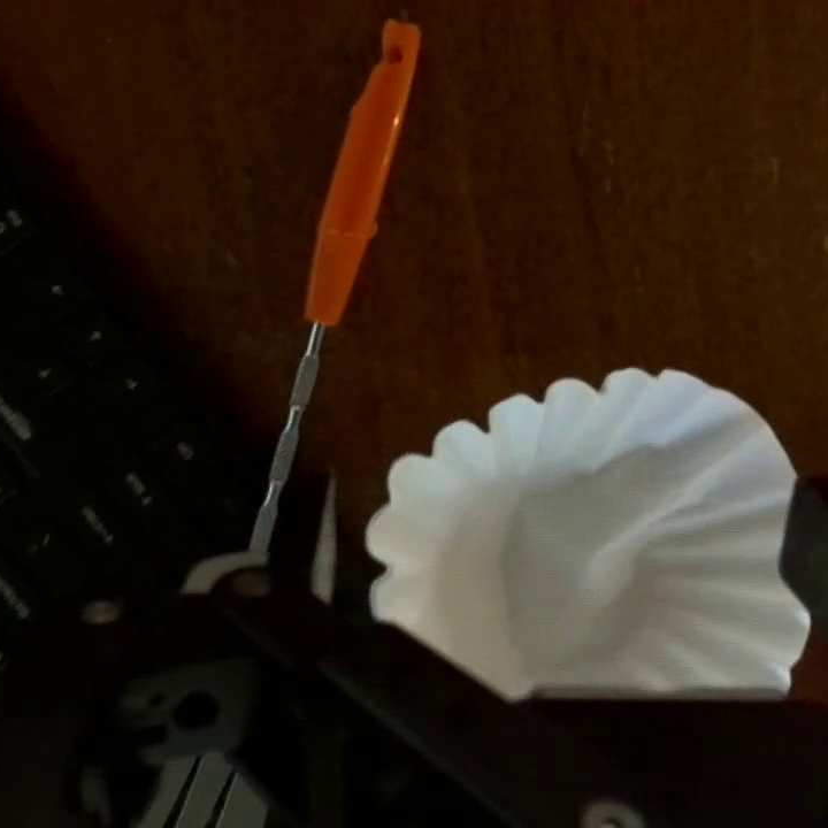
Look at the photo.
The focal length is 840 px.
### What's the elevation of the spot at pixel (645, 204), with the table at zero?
0.000 meters

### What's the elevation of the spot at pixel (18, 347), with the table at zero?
0.018 meters

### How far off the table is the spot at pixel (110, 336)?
0.016 meters

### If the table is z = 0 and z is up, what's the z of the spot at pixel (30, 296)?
0.017 meters

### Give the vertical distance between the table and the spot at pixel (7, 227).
0.017 meters

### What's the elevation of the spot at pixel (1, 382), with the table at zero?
0.018 meters

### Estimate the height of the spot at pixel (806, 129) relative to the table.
0.000 meters

